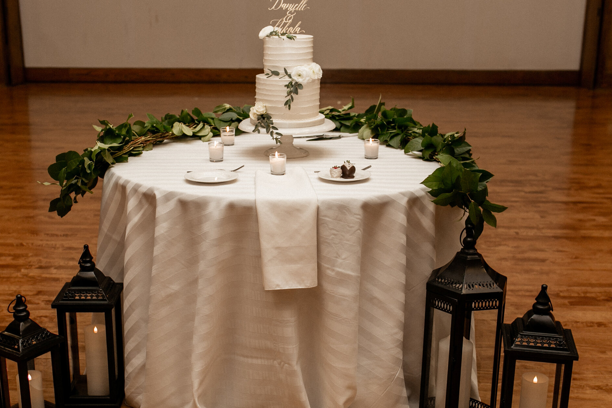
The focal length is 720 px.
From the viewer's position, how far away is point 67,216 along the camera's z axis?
3906mm

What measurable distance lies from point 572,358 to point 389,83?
746cm

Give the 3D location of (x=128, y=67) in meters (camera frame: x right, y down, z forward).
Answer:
(-2.21, -1.70, 8.92)

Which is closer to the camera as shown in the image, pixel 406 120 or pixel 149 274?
pixel 149 274

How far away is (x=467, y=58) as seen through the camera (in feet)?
29.2

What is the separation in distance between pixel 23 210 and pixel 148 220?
7.53ft

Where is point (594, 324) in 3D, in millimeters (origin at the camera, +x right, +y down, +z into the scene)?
(1085, 453, 2717)

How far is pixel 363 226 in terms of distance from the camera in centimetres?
191

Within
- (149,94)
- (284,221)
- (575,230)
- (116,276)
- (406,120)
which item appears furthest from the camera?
(149,94)

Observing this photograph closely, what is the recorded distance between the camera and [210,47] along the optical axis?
8858mm

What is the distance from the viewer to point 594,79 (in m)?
8.71

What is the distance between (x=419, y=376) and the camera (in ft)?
6.98

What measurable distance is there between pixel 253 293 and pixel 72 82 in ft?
25.4

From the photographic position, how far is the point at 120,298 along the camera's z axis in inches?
83.8

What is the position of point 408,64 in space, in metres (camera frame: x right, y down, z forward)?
(1.26, -1.72, 8.90)

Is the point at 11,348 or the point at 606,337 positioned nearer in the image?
the point at 11,348

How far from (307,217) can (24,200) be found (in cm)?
287

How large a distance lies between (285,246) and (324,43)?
7311mm

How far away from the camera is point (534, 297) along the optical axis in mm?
2950

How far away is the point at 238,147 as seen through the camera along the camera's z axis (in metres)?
2.50

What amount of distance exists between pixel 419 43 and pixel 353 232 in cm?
736

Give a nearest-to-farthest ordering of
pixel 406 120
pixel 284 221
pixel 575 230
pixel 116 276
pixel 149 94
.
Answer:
1. pixel 284 221
2. pixel 116 276
3. pixel 406 120
4. pixel 575 230
5. pixel 149 94
